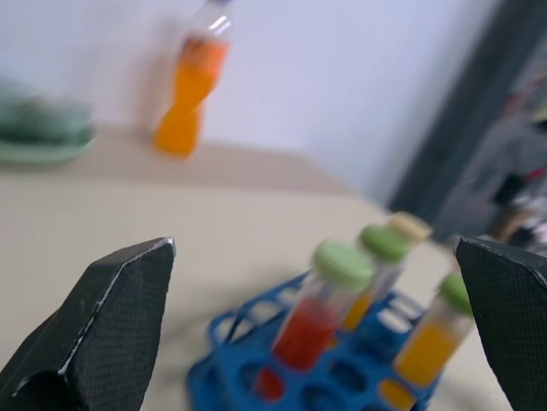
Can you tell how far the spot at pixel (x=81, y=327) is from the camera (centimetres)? Close to 6.1 centimetres.
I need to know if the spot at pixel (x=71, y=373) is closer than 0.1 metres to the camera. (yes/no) yes
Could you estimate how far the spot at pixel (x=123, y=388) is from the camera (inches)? Roughly 2.8 inches.
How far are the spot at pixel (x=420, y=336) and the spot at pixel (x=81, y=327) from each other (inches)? Estimated: 9.8 inches.
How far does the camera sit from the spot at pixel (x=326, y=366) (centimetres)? It's about 24.4 centimetres away.
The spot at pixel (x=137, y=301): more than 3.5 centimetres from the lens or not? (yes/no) yes
